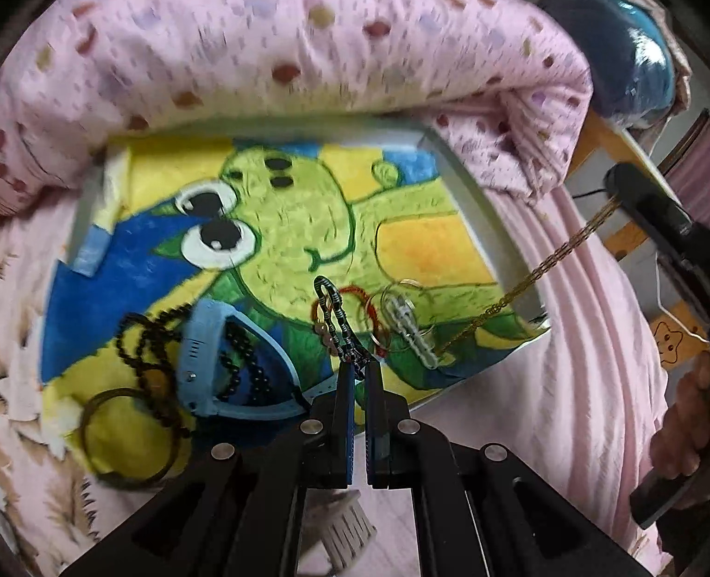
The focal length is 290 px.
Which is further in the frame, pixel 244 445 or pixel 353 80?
pixel 353 80

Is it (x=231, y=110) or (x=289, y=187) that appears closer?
(x=231, y=110)

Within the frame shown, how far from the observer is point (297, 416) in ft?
0.436

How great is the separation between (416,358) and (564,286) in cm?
23.7

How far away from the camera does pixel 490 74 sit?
181 millimetres

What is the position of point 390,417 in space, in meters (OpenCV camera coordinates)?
(0.011, 0.039, 0.080)

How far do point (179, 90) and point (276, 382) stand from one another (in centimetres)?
18.8

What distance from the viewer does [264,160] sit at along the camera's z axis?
0.733 feet

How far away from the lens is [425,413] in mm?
175

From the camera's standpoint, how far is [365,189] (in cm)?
24.6

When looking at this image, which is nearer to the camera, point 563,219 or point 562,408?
point 562,408

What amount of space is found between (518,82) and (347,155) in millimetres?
204

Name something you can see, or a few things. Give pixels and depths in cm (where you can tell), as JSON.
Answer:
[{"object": "gold chain", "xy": [553, 264]}, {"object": "clear clasp", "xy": [410, 329]}, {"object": "blue watch", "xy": [215, 356]}, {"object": "pink dotted quilt roll", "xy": [308, 55], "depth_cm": 13.5}, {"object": "white tray", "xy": [462, 174], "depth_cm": 27.1}, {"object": "dark ring", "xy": [122, 444]}]

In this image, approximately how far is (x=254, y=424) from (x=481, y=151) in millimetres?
387

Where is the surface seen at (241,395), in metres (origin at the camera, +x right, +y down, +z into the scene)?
(-0.064, 0.060, 0.143)

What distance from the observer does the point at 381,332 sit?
19.0cm

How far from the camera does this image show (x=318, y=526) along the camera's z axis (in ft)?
0.283

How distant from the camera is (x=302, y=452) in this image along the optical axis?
6.5 centimetres
